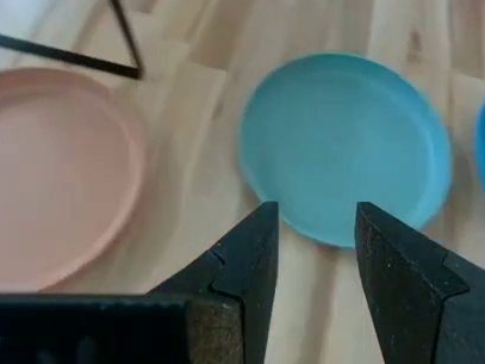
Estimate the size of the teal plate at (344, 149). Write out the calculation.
Real size ≈ 18.7 cm
Edge pixels: (265, 79), (426, 222)
Apparent size = √((426 - 265)² + (222 - 79)²) = 215 px
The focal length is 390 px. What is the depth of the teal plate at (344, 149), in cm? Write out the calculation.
Depth = focal length × real size / apparent size = 390 × 18.7 / 215 = 33.9 cm
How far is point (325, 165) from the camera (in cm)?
33.9
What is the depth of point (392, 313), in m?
0.079
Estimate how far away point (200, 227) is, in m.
0.303
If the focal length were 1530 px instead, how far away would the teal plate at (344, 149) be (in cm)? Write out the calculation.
Depth = focal length × real size / apparent size = 1530 × 18.7 / 215 = 133.1 cm
